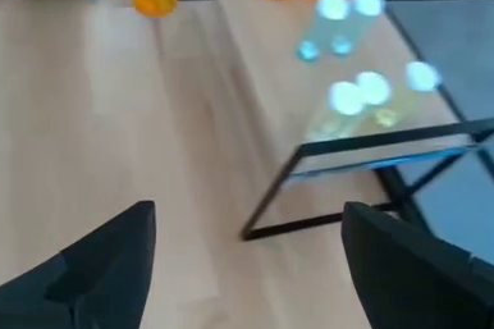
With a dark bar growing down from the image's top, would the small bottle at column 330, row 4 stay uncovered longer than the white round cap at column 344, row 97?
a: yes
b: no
b
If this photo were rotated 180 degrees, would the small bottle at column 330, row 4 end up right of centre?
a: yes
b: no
b
